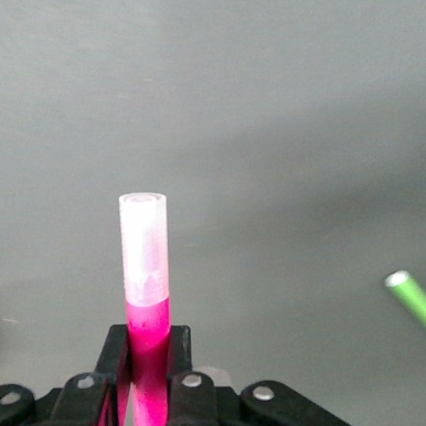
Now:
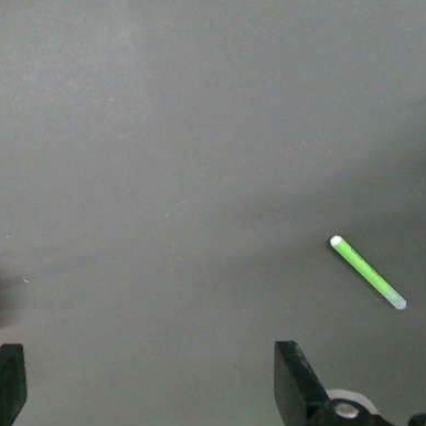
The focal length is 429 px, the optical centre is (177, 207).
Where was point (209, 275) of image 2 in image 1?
[238, 315]
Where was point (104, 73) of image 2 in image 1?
[113, 61]
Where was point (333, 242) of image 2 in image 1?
[390, 281]
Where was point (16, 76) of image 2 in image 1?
out of view
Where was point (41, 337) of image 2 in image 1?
[30, 381]
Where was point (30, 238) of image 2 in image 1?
[15, 269]
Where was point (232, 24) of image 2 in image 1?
[289, 1]
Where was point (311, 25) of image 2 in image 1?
[395, 7]
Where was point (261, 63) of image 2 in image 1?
[323, 55]
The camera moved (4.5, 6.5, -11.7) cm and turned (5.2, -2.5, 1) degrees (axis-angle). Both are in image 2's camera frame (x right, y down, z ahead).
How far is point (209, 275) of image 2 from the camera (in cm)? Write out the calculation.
Match in image 1: (238, 315)
Lens distortion: small
Corrected for the turn = (238, 315) rotated by (-5.2, 2.5, -1) degrees = (262, 357)
Shift in y = 357 - 275 = 82 px
Pixels from centre = 357 - 207 = 150 px
Depth = (focal length · move down - pixels from centre · move ahead) / shift = (429 · 6.5 - 150 · (-11.7)) / 82 = (2788.5 - (-1755)) / 82 = 4543.5 / 82 = 55.4 cm
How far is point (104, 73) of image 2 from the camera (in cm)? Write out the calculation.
Match in image 1: (113, 61)
Lens distortion: small
Corrected for the turn = (113, 61) rotated by (-5.2, 2.5, -1) degrees = (131, 105)
Shift in y = 105 - 73 = 32 px
Pixels from centre = 105 - 207 = -102 px
Depth = (focal length · move down - pixels from centre · move ahead) / shift = (429 · 6.5 - (-102) · (-11.7)) / 32 = (2788.5 - 1193.4) / 32 = 1595.1 / 32 = 49.8 cm
